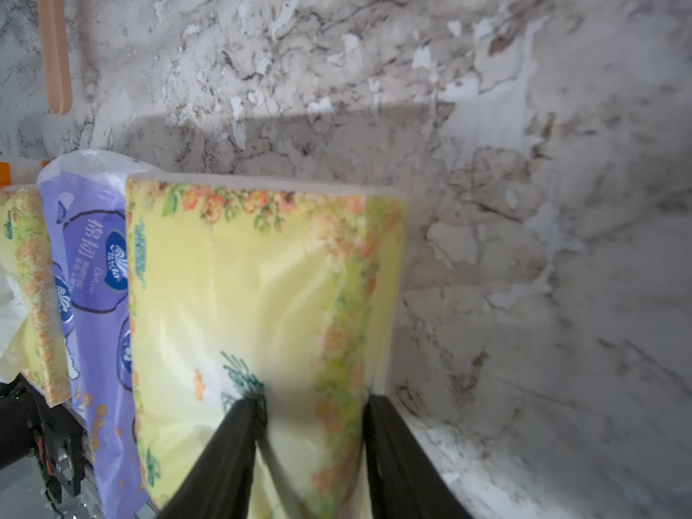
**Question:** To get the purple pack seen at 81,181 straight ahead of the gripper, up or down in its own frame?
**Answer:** up

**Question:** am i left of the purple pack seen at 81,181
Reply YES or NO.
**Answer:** NO

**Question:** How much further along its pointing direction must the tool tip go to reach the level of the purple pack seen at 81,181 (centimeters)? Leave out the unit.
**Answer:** 6.8

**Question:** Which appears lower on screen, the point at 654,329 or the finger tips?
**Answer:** the finger tips

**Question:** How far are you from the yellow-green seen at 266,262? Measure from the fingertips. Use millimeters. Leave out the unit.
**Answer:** 52

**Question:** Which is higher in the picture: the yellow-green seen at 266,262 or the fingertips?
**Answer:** the yellow-green seen at 266,262

